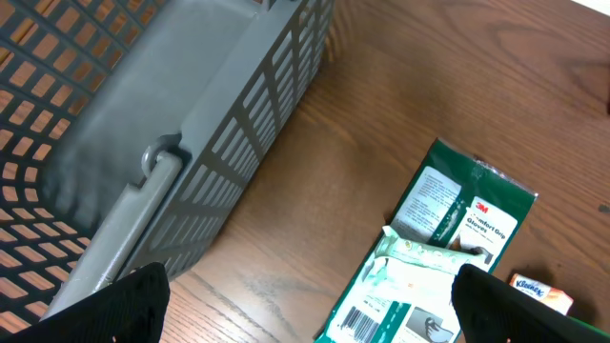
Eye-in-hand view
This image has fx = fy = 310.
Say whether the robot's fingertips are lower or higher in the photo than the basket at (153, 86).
Lower.

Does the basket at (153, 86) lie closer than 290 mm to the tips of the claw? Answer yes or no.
No.

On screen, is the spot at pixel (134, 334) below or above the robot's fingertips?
Below.

